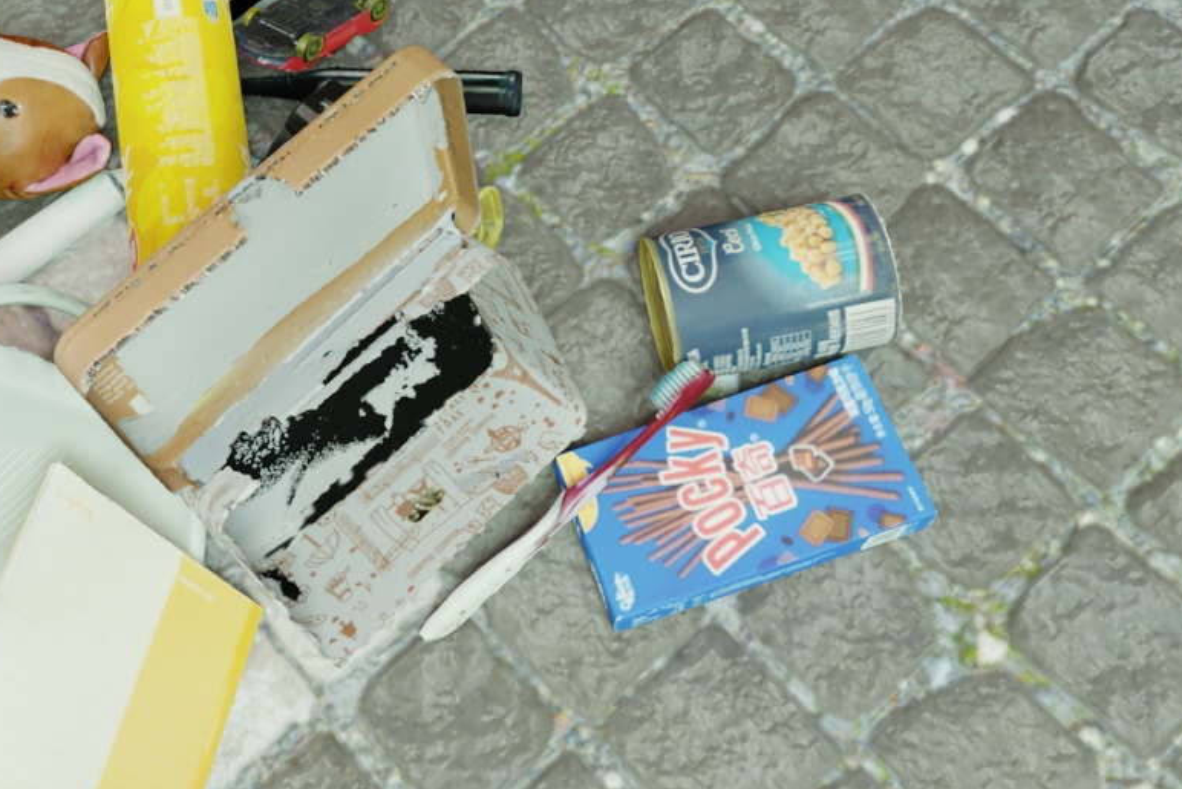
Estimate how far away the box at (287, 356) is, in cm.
59.5
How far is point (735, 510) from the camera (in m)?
0.654
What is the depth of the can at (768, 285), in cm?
68.6
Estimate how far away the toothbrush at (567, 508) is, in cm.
65.9
